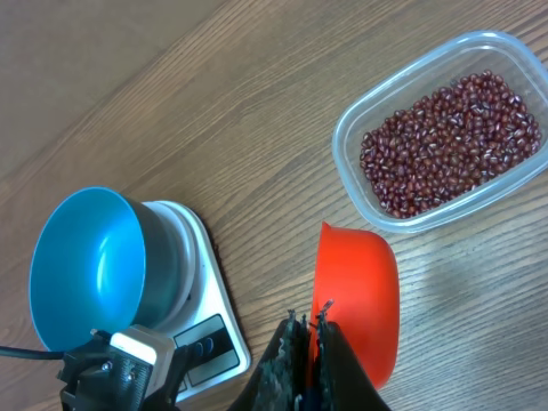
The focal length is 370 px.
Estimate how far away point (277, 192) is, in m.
0.400
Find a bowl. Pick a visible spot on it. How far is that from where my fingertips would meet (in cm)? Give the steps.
Where the fingertips would meet: pixel (318, 340), depth ~ 9.5 cm
Bowl: pixel (480, 50), depth ~ 27.6 cm
Ahead = object depth - fingertip depth = 27.6 - 9.5 = 18.1 cm
Right of the fingertips ~ 12.1 cm
Down from the fingertips ~ -14.9 cm
Distance = sqrt(ahead**2 + right**2 + down**2) = sqrt(18.1**2 + 12.1**2 + (-14.9)**2) = 26.4 cm
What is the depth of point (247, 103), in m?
0.440
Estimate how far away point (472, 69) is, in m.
0.294
